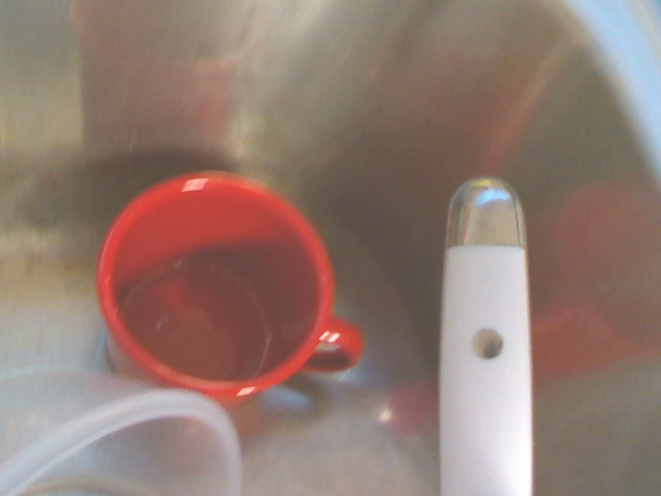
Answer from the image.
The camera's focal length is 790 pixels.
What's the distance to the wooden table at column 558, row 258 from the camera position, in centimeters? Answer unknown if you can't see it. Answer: unknown
